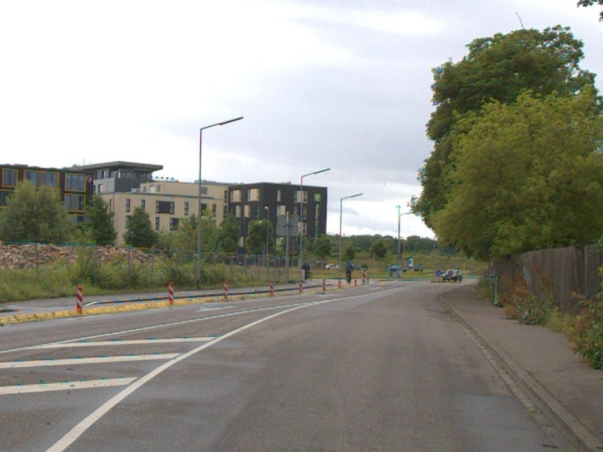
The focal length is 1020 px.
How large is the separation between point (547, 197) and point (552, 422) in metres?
29.8

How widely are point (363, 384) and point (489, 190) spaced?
3157 centimetres

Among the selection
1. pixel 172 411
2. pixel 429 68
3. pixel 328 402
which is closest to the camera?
pixel 172 411

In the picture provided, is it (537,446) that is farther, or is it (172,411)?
(172,411)

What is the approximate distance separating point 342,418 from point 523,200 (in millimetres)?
31616

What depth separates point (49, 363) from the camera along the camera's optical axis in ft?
45.0

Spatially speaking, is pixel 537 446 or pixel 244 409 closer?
pixel 537 446

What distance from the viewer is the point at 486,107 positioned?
149ft

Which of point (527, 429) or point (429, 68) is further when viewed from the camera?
point (429, 68)

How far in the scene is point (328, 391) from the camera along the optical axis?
12.3 m

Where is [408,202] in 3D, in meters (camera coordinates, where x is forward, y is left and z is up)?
(54.17, -5.55, 1.17)

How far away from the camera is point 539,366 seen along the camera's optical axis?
50.8 ft

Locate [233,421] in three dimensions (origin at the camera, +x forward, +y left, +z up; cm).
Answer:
(969, 65, -178)

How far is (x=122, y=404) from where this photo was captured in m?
10.4

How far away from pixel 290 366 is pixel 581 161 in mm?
28101

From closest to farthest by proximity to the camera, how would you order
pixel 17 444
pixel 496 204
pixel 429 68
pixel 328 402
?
pixel 17 444, pixel 328 402, pixel 496 204, pixel 429 68

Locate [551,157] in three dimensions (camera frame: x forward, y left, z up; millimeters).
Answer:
(42000, -10004, 2600)

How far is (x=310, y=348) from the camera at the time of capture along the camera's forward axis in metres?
18.2

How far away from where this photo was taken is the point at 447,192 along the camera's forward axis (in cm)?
4932

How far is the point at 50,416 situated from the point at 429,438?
3511 mm

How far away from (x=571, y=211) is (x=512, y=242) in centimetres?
487

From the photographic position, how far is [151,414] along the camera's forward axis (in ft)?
31.7

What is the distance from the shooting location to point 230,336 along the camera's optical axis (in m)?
20.2
